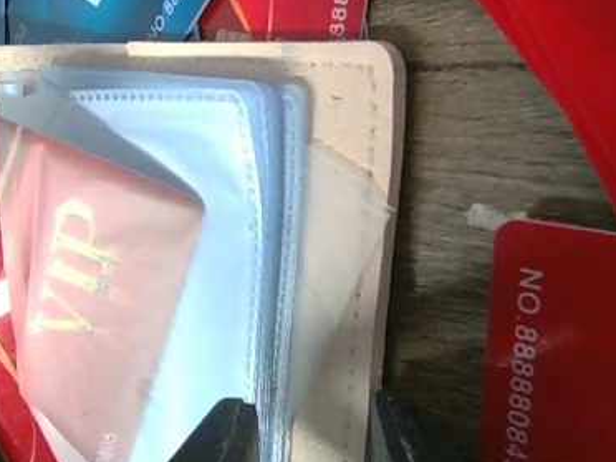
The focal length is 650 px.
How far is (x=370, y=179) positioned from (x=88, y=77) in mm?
61

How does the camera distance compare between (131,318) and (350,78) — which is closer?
(350,78)

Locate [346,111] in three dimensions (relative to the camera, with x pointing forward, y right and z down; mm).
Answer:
(91, 6, -17)

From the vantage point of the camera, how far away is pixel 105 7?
5.03 inches

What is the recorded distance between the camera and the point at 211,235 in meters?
0.107

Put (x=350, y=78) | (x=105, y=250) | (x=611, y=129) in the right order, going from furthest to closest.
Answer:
(x=105, y=250) > (x=350, y=78) > (x=611, y=129)

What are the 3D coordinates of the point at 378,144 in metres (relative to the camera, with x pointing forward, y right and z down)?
(0.089, 0.010, -0.012)

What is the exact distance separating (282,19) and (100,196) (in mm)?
45

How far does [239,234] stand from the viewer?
0.344 feet

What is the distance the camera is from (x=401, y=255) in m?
0.094

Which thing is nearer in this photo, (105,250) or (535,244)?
(535,244)

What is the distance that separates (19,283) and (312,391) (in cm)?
6.3

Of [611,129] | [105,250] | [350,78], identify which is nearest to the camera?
[611,129]

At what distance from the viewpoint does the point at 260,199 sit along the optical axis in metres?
0.101

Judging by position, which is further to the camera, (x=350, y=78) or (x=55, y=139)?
(x=55, y=139)

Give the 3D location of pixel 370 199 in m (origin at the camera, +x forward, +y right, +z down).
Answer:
(0.092, 0.009, -0.005)

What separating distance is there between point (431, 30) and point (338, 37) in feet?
0.048

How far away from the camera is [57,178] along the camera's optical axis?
0.387 ft

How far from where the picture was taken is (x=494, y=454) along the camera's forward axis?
3.32 inches

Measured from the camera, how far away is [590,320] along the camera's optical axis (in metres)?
0.074

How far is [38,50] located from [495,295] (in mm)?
106

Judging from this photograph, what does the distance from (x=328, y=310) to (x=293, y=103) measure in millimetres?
32

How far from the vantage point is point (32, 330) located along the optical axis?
0.127 metres
